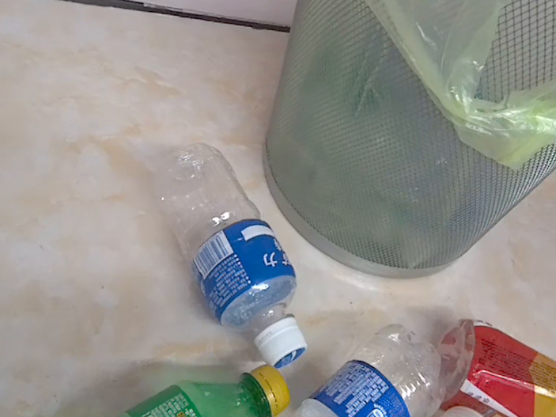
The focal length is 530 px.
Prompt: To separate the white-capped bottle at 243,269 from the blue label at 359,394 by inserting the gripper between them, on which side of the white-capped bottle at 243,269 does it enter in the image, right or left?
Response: Right

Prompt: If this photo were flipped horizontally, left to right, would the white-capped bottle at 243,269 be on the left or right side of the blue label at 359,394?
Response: Right

